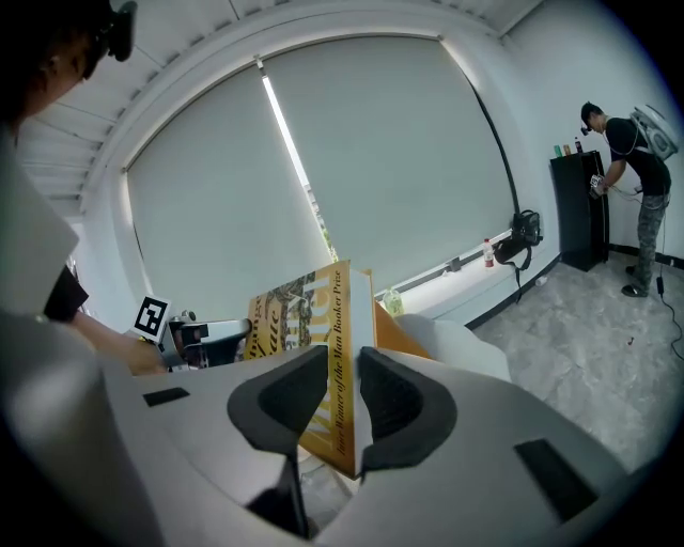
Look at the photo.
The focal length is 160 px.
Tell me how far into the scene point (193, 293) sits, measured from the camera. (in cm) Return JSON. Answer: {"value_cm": 100.2}
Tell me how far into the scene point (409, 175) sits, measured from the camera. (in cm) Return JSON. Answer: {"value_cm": 91.2}
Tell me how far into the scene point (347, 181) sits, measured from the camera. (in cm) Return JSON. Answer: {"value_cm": 90.6}
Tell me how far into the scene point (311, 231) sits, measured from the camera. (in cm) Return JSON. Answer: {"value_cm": 99.2}
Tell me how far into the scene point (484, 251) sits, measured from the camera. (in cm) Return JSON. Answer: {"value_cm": 89.5}
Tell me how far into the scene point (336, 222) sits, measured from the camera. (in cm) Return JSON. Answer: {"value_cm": 95.7}
